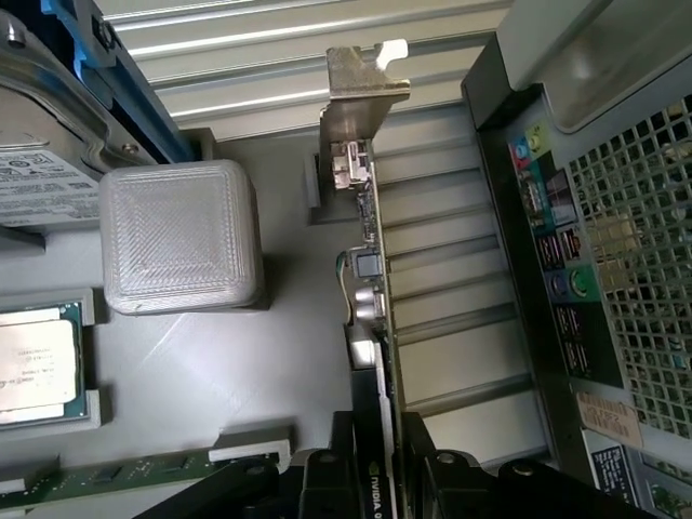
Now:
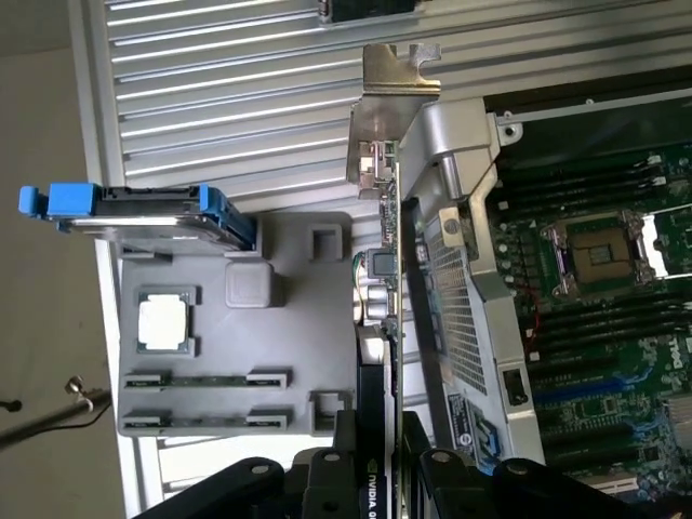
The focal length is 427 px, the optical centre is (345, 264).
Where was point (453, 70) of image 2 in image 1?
out of view
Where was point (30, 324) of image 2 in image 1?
out of view
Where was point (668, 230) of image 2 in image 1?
out of view
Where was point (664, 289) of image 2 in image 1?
out of view
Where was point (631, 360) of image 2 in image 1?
out of view
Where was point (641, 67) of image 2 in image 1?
out of view
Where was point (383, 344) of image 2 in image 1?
moved
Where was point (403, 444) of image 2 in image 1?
on the gripper
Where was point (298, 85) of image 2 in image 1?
out of view
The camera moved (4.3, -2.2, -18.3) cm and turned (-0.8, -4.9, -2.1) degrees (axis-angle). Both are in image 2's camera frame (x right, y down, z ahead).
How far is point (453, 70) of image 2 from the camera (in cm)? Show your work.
Same point in image 1: out of view, so can't triangulate
Depth by eye ≈ 42.8 cm
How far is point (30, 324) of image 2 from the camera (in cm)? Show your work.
Same point in image 1: out of view, so can't triangulate
Depth by eye ≈ 131.4 cm
